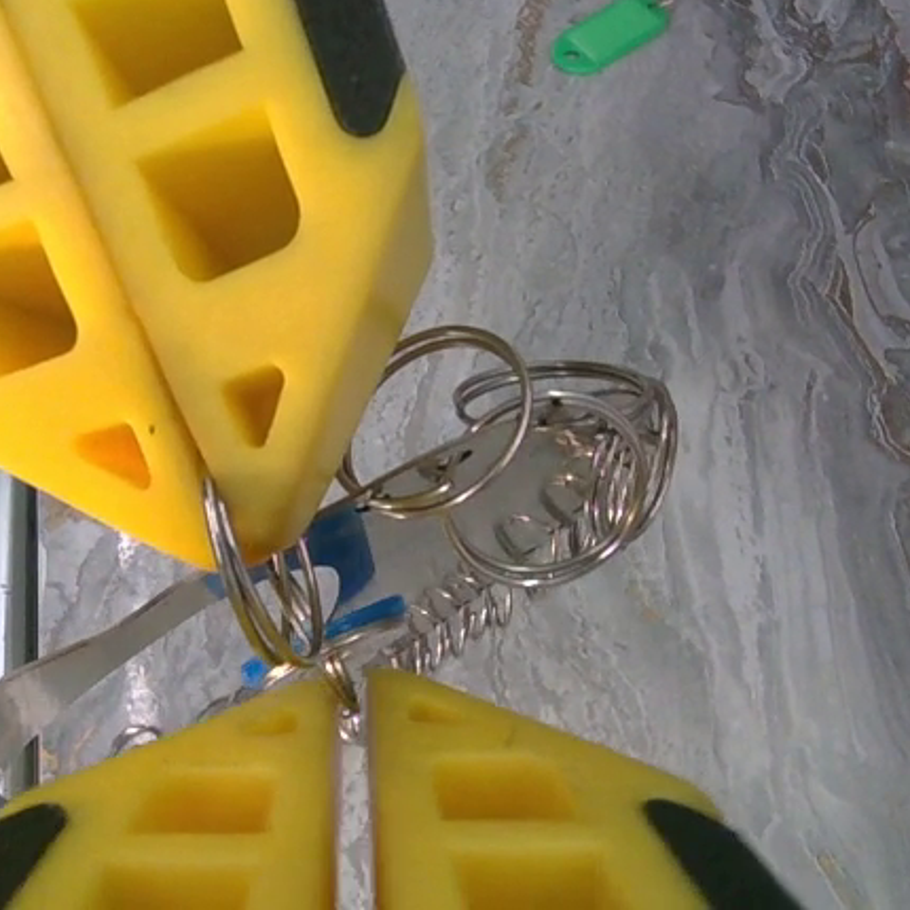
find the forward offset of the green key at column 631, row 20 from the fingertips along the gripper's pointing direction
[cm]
27.2 cm
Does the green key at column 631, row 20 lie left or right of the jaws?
Right
